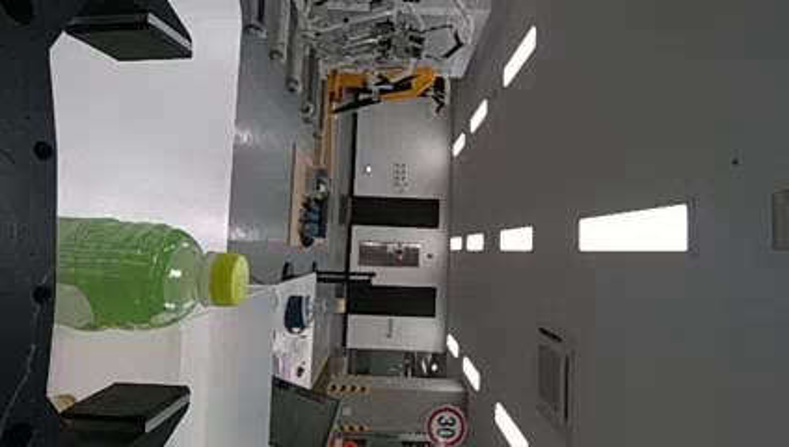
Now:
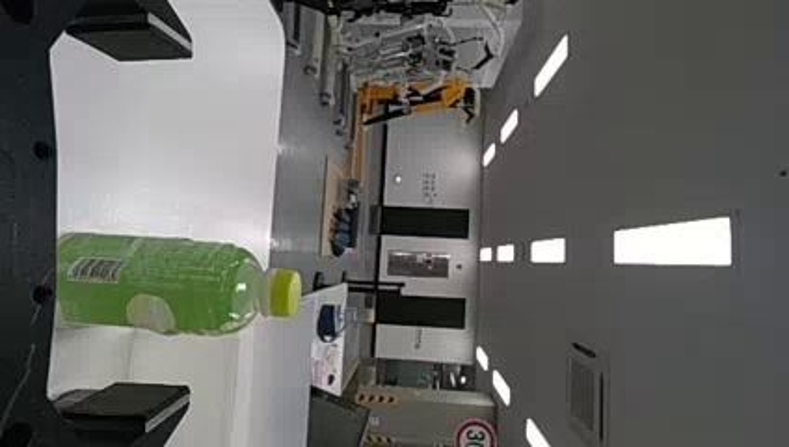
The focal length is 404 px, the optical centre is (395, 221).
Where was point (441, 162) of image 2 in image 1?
[412, 152]
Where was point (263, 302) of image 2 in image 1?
[201, 290]
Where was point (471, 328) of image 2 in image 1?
[442, 317]
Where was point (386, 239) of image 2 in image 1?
[356, 229]
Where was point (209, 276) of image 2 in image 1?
[135, 261]
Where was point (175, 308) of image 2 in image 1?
[94, 298]
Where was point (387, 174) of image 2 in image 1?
[358, 163]
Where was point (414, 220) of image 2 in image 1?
[384, 210]
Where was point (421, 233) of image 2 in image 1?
[392, 223]
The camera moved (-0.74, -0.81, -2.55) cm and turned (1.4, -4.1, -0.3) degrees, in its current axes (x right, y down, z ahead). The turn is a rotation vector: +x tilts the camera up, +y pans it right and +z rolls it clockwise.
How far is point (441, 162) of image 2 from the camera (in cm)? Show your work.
Same point in image 1: (412, 152)
Lens distortion: small
With the camera's turn undone = (412, 152) rotated by (-1.4, 4.1, 0.3) degrees = (441, 162)
Shift in x = 441 - 441 = 0 px, too small to triangulate
Estimated depth ≈ 768.4 cm
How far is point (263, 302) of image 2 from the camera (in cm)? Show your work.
Same point in image 1: (201, 290)
Lens distortion: small
With the camera's turn undone = (201, 290) rotated by (-1.4, 4.1, 0.3) degrees = (234, 297)
Shift in x = 234 - 263 = -29 px
Pixels from centre = 234 - 395 = -161 px
Depth = (focal length * move right - pixels from centre * move ahead) / shift = (404 * (-0.74) - (-161) * (-2.55)) / (-29) = (-298.96 - 410.55) / (-29) = -709.51 / (-29) = 24.5 cm
